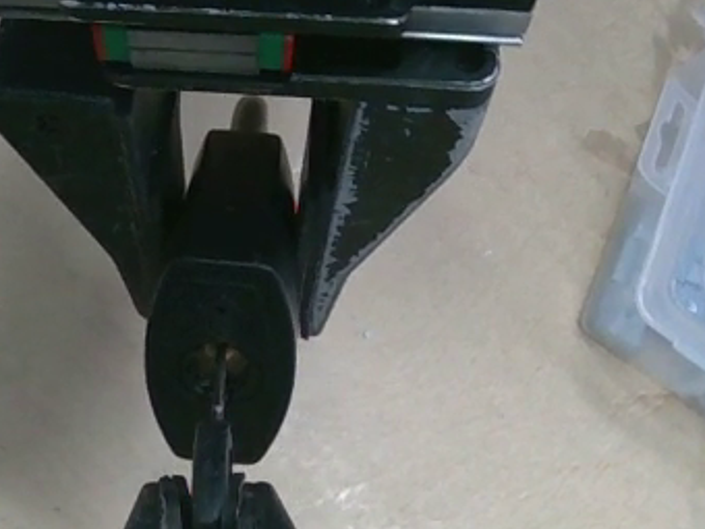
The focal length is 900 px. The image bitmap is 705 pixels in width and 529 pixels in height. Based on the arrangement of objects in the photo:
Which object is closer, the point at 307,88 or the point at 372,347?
the point at 307,88

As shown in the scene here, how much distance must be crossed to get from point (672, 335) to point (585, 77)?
4.54 inches

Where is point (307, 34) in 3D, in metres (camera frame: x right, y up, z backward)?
(-0.007, 0.033, -0.132)

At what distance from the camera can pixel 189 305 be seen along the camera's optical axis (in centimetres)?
16.3

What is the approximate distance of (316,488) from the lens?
264mm

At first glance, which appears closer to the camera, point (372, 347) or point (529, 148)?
point (372, 347)

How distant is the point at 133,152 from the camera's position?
5.96 inches

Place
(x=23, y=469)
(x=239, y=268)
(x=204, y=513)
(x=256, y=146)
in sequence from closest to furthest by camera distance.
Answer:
(x=204, y=513), (x=239, y=268), (x=256, y=146), (x=23, y=469)

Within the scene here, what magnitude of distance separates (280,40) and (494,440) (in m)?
0.20

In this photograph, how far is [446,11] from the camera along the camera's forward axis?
13.5 centimetres

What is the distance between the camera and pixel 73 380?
0.24 meters

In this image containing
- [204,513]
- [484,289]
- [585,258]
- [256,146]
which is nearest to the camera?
[204,513]

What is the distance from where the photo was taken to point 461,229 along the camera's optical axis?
316 millimetres

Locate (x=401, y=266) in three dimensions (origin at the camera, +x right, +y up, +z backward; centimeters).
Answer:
(1.5, -0.1, -30.0)

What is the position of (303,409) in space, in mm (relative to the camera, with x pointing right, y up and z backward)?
(-15, -44, -269)

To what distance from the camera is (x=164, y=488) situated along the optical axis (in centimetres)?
12.9

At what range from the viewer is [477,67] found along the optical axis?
14.0cm

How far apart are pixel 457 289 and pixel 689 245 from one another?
7.4 cm

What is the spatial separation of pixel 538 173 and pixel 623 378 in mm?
79

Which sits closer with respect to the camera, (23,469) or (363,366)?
(23,469)

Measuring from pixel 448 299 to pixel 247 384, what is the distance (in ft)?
0.47

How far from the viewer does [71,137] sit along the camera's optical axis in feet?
0.49

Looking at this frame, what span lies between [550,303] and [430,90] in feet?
0.65
